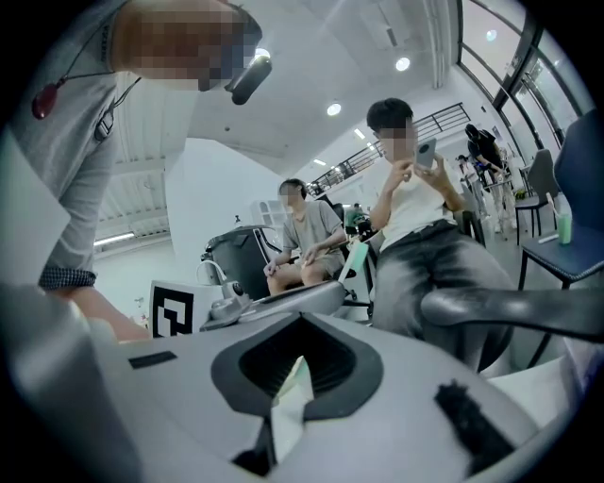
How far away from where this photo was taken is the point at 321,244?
95.5cm

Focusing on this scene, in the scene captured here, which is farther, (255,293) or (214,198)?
(214,198)

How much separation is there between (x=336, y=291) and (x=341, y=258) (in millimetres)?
984

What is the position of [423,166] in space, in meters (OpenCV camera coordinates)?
(0.406, -0.261, 0.371)

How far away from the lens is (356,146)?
18.347ft

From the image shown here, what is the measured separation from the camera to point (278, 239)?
1531mm

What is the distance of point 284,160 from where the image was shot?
6633 mm

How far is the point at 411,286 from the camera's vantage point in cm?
30.6

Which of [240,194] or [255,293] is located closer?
[255,293]

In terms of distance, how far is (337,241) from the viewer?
38.19 inches

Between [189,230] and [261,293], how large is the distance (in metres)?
1.029

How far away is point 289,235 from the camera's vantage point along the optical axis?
123.1cm

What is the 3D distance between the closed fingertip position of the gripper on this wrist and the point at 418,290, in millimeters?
352

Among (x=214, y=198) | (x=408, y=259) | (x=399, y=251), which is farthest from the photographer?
(x=214, y=198)

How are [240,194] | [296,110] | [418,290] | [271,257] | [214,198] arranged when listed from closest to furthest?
1. [418,290]
2. [271,257]
3. [214,198]
4. [240,194]
5. [296,110]

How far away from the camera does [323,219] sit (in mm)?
1057

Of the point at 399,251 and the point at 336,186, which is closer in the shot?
the point at 399,251

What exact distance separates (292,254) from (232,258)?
52.5cm

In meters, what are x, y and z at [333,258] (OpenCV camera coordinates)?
(0.207, 0.122, 1.024)

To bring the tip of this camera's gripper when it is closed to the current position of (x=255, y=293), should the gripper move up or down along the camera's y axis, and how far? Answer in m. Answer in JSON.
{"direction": "down", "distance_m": 0.397}

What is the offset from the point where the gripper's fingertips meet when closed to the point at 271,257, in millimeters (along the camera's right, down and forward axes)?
(-323, 90, 1248)

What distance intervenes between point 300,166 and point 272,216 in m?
5.344

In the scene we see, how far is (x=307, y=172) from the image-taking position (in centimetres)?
676.8

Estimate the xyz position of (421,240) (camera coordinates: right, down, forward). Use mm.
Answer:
(435, -9, 447)

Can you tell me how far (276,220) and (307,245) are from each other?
198.4cm

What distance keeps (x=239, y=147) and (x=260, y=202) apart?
4.255 meters

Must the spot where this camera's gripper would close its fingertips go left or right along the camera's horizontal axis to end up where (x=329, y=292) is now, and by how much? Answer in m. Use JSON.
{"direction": "right", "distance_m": 0.030}
